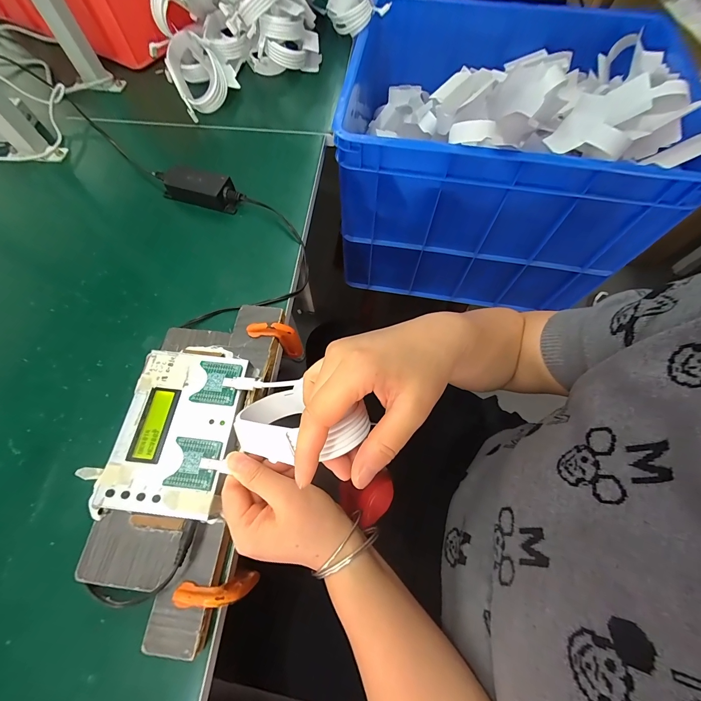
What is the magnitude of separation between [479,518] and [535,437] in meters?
0.097

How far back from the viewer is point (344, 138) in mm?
474

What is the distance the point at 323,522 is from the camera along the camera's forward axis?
0.244 m

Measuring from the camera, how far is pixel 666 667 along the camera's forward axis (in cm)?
14.5

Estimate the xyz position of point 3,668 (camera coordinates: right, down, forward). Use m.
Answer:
(-0.276, 0.253, 0.251)

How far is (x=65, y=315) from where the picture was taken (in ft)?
1.237

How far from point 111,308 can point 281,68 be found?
19.93 inches

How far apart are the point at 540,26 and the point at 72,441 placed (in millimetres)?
1011

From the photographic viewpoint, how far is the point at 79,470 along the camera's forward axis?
0.310 m

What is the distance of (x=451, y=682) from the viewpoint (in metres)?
0.225

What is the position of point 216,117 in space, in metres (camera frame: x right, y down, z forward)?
(-0.227, -0.394, 0.533)

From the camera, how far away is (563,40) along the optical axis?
60.4 centimetres

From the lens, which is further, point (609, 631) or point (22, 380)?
point (22, 380)

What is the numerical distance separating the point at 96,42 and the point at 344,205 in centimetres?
51.8

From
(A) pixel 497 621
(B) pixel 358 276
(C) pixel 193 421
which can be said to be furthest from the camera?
(B) pixel 358 276

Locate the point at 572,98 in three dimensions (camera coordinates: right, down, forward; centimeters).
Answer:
(34.3, -38.9, 48.5)

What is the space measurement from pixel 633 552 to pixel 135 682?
363 mm

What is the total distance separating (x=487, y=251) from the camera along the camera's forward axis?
636mm

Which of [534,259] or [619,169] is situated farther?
[534,259]

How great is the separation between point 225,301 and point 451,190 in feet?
1.344

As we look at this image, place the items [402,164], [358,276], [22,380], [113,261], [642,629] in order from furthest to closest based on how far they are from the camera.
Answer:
[358,276] > [402,164] > [113,261] > [22,380] > [642,629]

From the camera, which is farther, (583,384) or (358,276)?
(358,276)

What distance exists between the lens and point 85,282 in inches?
15.59
